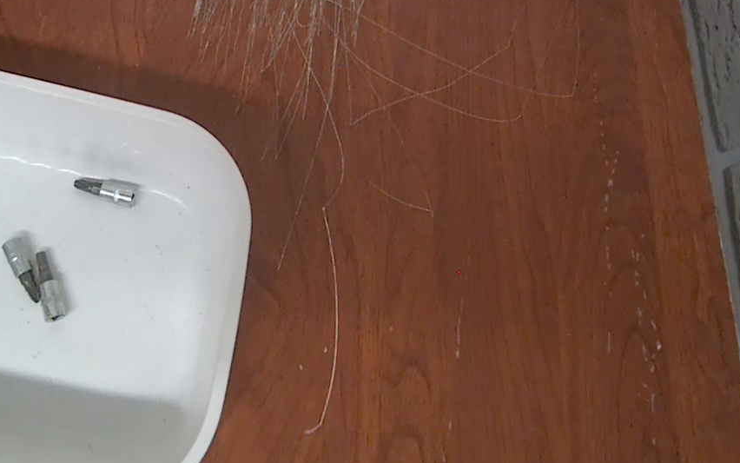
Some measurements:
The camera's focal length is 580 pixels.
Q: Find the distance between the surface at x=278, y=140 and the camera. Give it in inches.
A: 13.5 inches
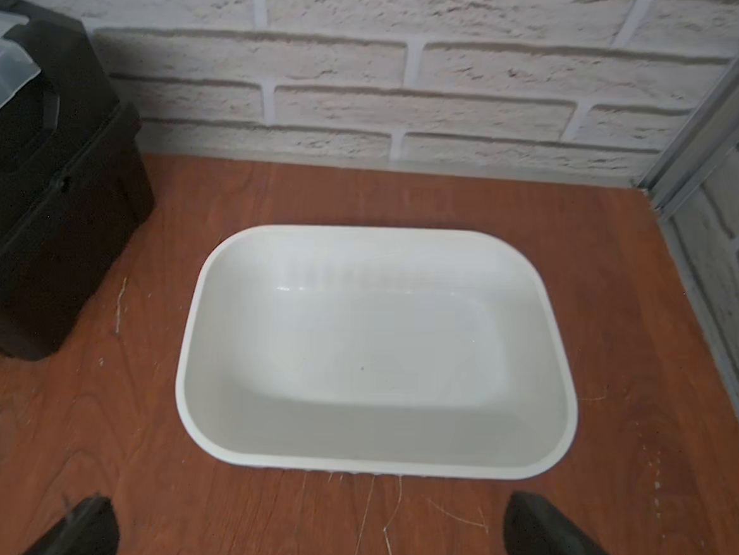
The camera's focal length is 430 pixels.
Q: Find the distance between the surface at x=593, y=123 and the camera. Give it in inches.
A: 17.8 inches
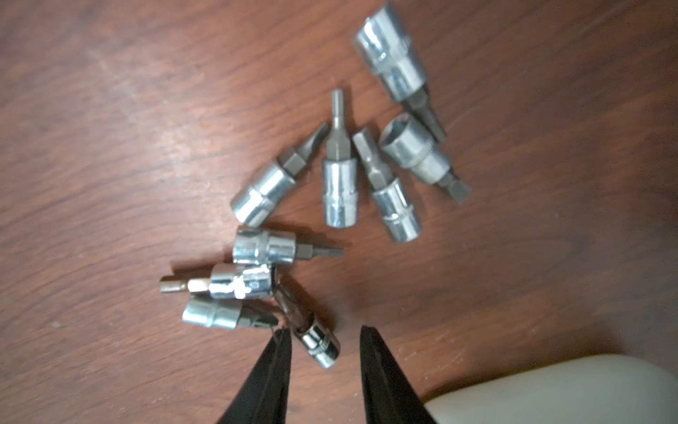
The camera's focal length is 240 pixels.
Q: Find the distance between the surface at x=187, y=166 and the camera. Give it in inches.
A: 2.7 inches
